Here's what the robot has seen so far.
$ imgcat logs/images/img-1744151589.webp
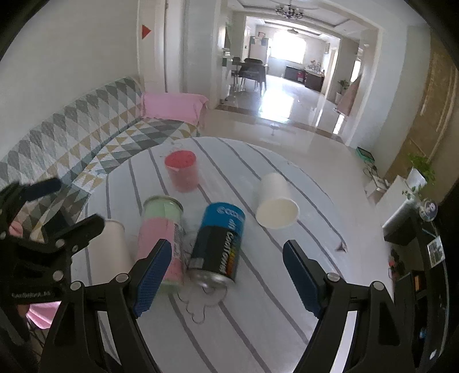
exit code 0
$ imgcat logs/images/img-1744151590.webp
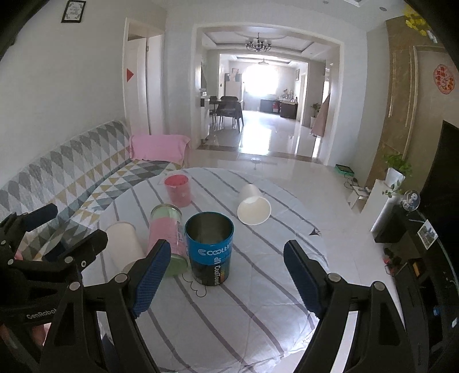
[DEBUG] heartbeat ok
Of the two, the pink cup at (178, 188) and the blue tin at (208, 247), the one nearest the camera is the blue tin.
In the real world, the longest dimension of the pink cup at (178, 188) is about 86 millimeters.
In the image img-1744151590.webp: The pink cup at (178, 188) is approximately 54 millimeters in width.
